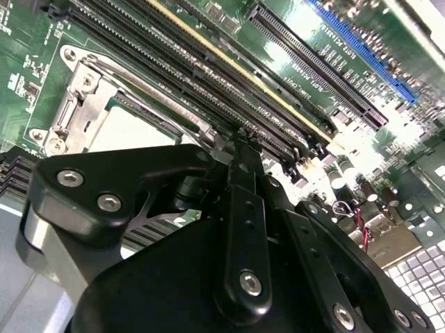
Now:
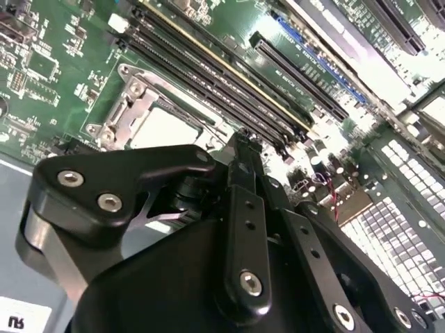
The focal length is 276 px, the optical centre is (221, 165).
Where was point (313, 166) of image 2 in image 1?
[334, 190]
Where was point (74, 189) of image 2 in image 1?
on the gripper
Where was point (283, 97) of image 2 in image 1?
[293, 94]
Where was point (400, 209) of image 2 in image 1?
out of view
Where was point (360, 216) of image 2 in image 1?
[402, 264]
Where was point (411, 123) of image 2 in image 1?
out of view
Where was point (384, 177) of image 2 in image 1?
[437, 210]
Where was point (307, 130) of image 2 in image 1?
[327, 142]
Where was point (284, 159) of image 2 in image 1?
[294, 182]
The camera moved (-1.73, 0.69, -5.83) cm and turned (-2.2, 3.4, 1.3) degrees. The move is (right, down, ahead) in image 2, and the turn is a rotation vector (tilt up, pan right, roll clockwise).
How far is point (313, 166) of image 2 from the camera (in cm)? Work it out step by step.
In image 1: (334, 190)
Lens distortion: small
With the camera's turn undone = (334, 190) rotated by (2.2, -3.4, -1.3) degrees = (315, 177)
Disparity in y = 177 - 166 = 11 px
Pixels from centre = 177 - 165 = 12 px
Depth = (focal length * move down - pixels from centre * move ahead) / disparity = (276 * 0.69 - 12 * (-5.83)) / 11 = (190.44 - (-69.96)) / 11 = 260.4 / 11 = 23.7 cm
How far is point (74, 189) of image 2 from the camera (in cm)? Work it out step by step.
In image 1: it moves with the camera, so can't triangulate
Depth: about 7.0 cm
